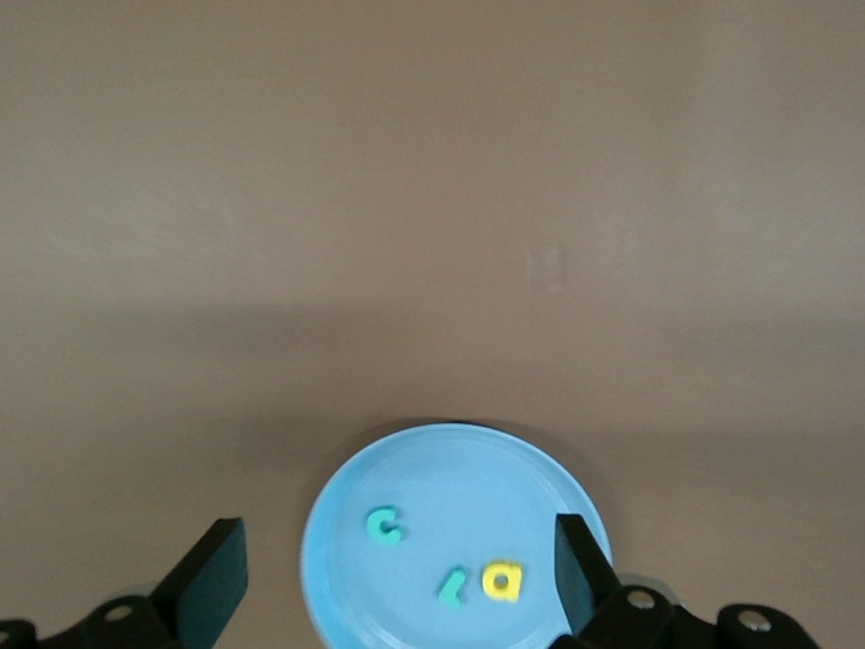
### Is the plate at [460, 473] located at the right of the gripper, in this picture? Reply YES or NO.
YES.

### How far in the gripper's pointing direction does the plate at [460, 473] lie beyond the fingertips?
17.8 cm.

